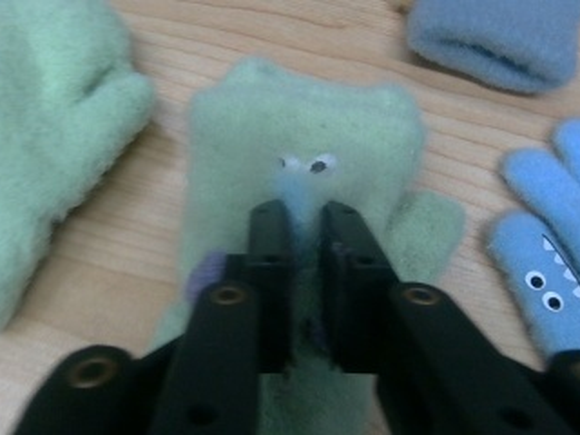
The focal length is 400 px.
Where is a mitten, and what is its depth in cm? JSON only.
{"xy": [504, 40], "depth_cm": 13.2}
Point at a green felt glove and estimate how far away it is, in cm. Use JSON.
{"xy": [20, 113], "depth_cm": 11.5}
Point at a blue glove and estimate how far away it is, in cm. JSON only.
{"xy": [571, 254], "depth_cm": 11.6}
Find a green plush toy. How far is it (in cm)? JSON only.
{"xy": [303, 140], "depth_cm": 9.6}
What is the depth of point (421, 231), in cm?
10.3
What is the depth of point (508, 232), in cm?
12.0
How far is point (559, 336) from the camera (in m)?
0.11
